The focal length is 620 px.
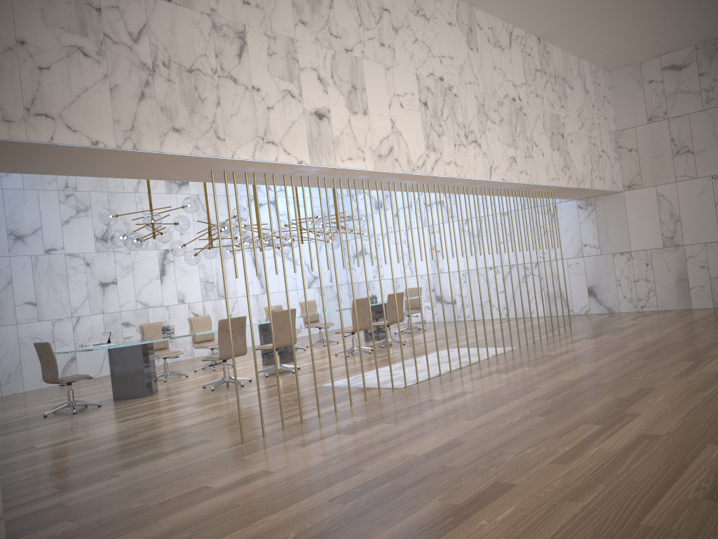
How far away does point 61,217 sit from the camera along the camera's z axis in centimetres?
1218

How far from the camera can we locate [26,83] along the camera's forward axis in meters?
4.17

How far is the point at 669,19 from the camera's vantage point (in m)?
10.3

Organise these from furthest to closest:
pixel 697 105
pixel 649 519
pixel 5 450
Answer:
pixel 697 105 > pixel 5 450 > pixel 649 519

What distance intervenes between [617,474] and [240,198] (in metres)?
13.0

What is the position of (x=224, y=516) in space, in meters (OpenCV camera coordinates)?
(-0.81, 1.49, 3.76)

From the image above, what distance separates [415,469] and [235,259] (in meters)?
2.52

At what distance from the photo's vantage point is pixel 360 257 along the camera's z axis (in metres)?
17.7

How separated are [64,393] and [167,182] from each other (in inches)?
212

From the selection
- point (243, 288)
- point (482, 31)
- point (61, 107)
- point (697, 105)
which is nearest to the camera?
point (61, 107)

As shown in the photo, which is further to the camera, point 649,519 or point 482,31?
point 482,31

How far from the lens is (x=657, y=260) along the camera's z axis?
492 inches

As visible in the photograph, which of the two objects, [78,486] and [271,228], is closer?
[78,486]

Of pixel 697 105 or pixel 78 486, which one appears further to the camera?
pixel 697 105

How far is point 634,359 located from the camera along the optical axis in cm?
739

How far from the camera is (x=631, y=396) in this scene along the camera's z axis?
5596mm

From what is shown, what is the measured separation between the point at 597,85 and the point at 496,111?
174 inches

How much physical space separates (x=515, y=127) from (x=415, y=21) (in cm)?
260

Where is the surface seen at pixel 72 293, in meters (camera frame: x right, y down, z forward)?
(-5.62, 0.47, 12.19)

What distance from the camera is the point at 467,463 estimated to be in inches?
166

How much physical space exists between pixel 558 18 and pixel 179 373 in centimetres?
854

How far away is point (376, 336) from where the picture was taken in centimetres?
1322

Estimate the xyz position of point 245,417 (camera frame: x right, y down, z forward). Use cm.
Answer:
(-123, 159, 670)
